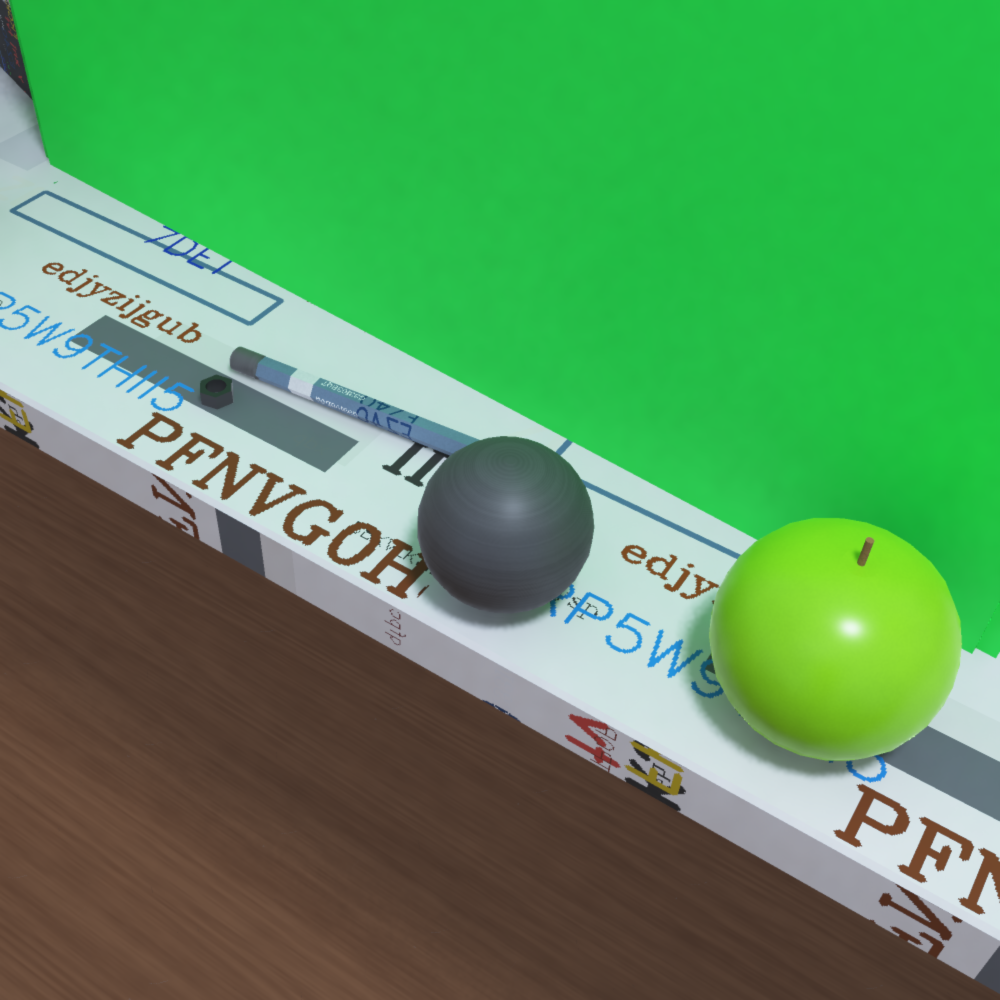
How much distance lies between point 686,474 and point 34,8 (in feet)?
1.212

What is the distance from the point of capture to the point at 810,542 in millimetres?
377

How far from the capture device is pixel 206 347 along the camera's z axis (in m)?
0.537

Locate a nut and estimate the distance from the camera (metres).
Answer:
[220, 389], 0.516 metres

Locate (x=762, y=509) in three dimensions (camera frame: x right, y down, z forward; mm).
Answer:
(98, 4, 461)

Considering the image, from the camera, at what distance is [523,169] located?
0.439m

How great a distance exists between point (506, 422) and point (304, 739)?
0.728 meters

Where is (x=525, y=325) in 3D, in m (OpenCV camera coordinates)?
(0.010, -0.069, 0.484)

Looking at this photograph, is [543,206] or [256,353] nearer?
[543,206]

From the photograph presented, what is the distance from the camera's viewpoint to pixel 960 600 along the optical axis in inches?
16.82

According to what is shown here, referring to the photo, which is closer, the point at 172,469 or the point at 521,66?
the point at 521,66

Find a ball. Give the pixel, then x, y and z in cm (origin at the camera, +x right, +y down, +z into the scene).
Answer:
(505, 524), at (0.2, 0.8, 39.8)

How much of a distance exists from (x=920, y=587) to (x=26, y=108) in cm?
54.6

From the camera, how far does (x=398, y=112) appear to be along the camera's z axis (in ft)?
1.512

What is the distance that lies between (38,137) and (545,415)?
33.9cm

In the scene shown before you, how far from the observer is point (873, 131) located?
1.150 ft

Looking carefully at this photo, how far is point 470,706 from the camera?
1201 mm

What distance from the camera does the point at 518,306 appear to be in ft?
1.575
